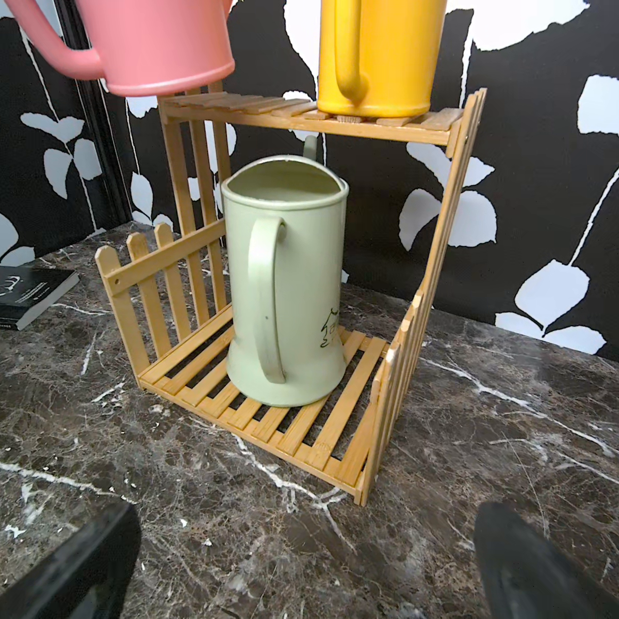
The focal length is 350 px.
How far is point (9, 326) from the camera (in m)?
0.51
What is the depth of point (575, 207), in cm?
43.5
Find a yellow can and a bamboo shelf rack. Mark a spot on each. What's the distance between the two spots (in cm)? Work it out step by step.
Yellow can: pixel (380, 37), depth ≈ 23.5 cm
Bamboo shelf rack: pixel (184, 368), depth ≈ 43.8 cm
Offset in the image plane ≈ 31.1 cm
Depth offset = 43.8 - 23.5 = 20.3 cm
Straight-line distance = √(offset in the image plane² + depth offset²) = √(31.1² + 20.3²) = 37.1 cm
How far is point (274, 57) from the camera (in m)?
0.53
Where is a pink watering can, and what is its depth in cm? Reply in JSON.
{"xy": [160, 50], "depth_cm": 21.9}
